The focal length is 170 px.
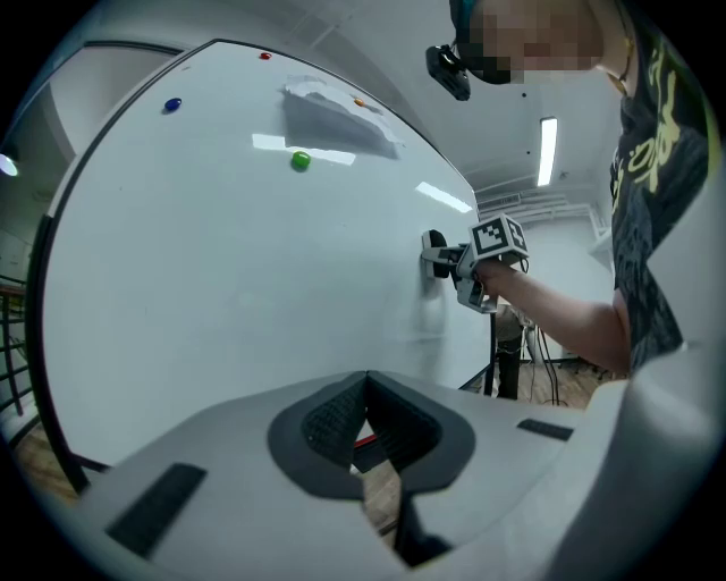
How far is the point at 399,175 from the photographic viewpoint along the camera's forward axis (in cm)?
37.4

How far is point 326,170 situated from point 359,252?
0.508ft

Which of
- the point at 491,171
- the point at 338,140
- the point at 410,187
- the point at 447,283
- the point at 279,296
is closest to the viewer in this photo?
the point at 279,296

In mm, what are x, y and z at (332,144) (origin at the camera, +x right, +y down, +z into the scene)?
(-57, -280, 268)

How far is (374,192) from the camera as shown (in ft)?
1.030

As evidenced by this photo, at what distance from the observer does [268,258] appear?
0.635ft

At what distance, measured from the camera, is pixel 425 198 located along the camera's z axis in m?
0.429

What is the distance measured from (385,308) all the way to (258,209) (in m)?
0.244

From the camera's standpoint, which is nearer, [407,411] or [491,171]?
[407,411]

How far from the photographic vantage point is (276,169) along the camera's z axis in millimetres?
205

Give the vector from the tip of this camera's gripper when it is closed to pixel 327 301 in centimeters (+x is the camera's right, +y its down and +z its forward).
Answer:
(-5.7, -3.7, 12.3)

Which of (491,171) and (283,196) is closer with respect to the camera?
(283,196)

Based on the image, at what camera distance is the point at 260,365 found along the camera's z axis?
0.173m

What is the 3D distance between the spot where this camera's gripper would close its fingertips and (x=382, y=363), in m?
0.182

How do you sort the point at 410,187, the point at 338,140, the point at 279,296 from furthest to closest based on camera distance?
the point at 410,187 > the point at 338,140 > the point at 279,296

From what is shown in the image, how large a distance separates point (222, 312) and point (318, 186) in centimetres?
22.4

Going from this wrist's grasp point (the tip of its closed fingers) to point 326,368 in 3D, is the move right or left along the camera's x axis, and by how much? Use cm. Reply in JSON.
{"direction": "left", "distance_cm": 5.8}

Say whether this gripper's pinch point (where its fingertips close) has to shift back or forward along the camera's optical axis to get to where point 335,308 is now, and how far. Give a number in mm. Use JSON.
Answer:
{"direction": "forward", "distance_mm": 128}

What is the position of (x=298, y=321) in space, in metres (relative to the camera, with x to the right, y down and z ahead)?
(-0.081, 0.041, 0.207)

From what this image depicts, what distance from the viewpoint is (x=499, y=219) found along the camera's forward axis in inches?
8.48

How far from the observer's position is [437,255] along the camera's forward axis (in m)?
0.336

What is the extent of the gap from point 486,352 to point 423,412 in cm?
75.2

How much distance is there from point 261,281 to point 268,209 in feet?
0.321

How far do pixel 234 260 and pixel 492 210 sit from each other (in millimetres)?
4435

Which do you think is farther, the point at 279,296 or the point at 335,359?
the point at 335,359

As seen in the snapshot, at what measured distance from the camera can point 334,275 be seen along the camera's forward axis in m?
0.244

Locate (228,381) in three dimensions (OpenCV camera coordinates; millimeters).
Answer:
(-151, 104, 149)
